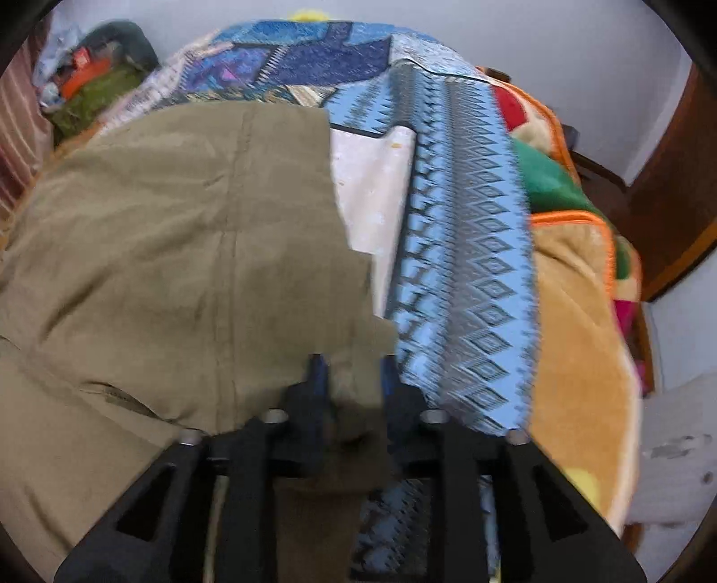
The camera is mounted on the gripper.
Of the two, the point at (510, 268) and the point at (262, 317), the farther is the point at (510, 268).
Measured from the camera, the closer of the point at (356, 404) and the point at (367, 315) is the point at (356, 404).
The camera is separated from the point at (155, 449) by 3.4 in.
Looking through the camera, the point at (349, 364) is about 4.7 in away.
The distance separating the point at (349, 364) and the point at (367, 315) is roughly 1.0 in.
